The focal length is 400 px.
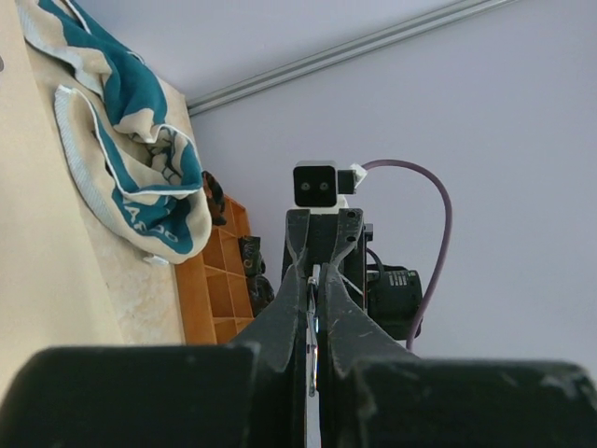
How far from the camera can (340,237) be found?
0.325 metres

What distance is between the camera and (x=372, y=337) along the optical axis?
8.3cm

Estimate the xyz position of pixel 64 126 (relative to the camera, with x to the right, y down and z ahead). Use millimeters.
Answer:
(-281, -117, 494)

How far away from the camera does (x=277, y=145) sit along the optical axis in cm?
93.1

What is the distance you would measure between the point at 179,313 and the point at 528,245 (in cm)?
68.2

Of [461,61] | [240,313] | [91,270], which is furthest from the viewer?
[461,61]

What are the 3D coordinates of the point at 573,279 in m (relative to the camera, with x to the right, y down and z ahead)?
(0.551, 0.111, 0.779)

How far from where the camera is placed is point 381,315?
0.390 m

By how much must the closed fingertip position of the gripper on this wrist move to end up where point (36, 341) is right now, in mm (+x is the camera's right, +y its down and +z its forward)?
(-247, 89, 229)

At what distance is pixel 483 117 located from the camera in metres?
0.834

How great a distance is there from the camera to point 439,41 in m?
0.863

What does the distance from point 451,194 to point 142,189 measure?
605 mm

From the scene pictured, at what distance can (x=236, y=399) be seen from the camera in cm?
3.2

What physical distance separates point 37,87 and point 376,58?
666mm

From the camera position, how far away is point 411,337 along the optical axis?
40.0cm

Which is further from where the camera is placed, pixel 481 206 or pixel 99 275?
pixel 481 206

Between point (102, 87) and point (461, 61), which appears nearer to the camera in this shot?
point (102, 87)

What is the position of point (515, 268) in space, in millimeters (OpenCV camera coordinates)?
(445, 91, 804)

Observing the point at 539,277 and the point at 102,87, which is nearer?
the point at 102,87

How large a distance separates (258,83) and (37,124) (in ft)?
1.801

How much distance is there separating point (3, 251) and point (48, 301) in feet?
0.209

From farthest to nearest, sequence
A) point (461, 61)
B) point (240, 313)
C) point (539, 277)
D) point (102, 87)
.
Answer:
1. point (461, 61)
2. point (539, 277)
3. point (240, 313)
4. point (102, 87)

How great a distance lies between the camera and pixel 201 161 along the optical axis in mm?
968

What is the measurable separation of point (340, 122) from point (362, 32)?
0.637ft

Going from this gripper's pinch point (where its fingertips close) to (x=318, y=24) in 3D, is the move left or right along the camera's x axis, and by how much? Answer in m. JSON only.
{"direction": "right", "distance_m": 0.034}

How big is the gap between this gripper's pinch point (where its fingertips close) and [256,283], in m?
0.677

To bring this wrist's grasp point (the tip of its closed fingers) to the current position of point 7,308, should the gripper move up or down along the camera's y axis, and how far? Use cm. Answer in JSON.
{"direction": "down", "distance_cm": 5.5}
